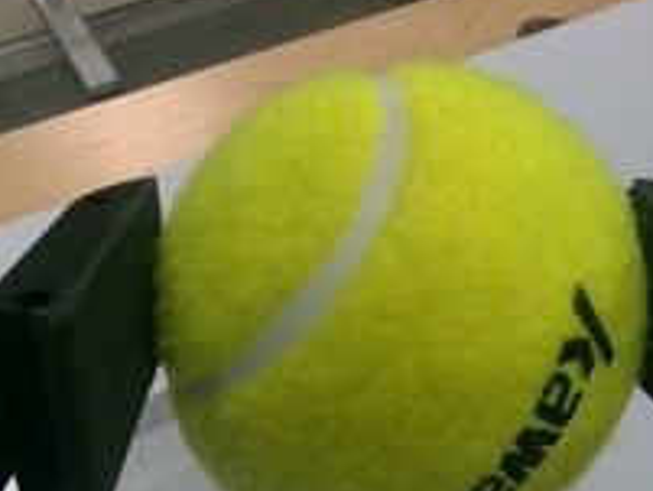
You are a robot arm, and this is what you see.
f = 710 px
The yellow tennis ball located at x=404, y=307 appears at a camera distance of 77 millimetres.
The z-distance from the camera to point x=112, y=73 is 1553 millimetres.
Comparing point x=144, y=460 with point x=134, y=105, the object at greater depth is point x=134, y=105.
